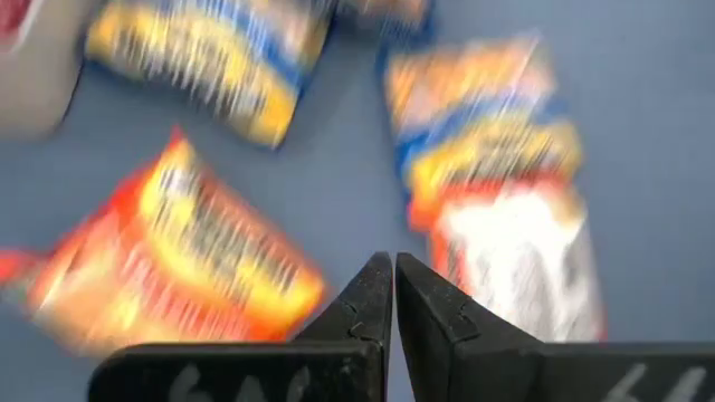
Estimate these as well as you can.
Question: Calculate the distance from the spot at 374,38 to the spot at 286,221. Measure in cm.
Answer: 15.6 cm

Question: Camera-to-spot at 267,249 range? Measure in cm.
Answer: 21.6 cm

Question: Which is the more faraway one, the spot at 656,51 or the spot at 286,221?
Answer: the spot at 656,51

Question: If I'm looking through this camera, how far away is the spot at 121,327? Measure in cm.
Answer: 19.1 cm

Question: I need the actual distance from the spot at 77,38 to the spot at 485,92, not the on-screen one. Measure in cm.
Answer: 27.0 cm

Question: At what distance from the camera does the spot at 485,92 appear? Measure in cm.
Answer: 25.1 cm

